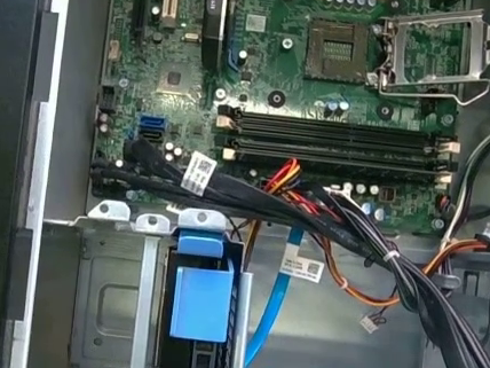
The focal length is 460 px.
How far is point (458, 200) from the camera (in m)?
0.304
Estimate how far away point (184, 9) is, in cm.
30.8
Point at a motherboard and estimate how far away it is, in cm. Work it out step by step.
Location: (257, 57)
Opposite edges: (106, 46), (462, 94)
Span in pixels = sqrt((462 - 106)**2 + (94 - 46)**2) = 359 px
Actual span ~ 23.8 cm
Distance from the camera = focal length * actual span / span in pixels = 460 * 23.8 / 359 = 30.5 cm
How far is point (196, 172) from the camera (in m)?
0.234
